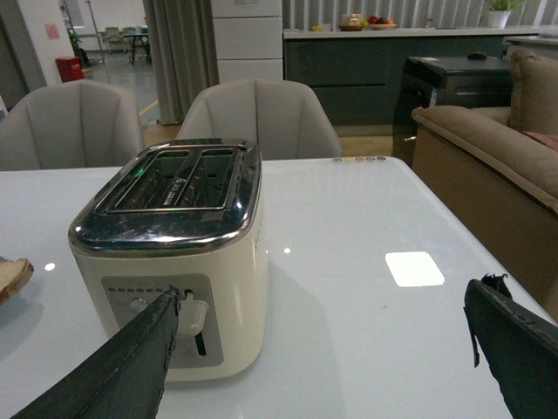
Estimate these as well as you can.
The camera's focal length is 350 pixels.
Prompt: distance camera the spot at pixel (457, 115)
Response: 1501 mm

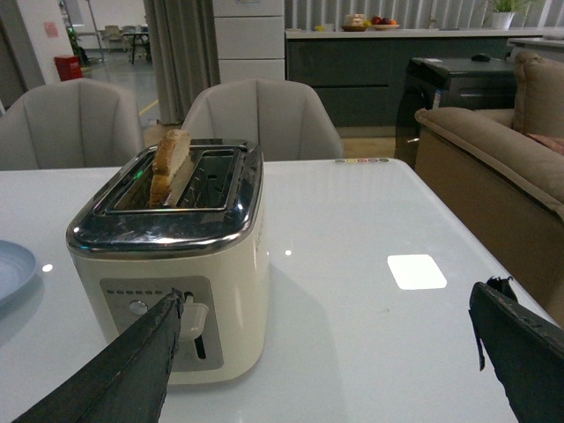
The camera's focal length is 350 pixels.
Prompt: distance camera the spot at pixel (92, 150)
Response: 1056 mm

